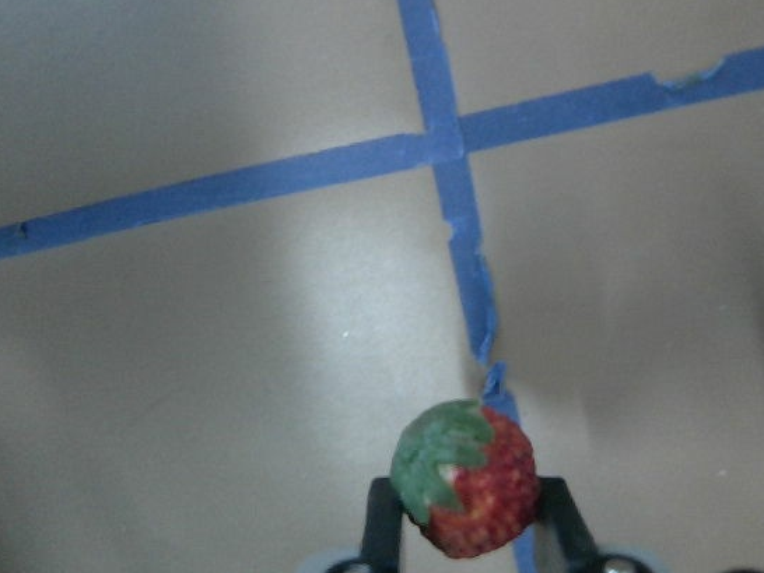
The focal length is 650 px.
true width of the red strawberry: 3.0 cm.
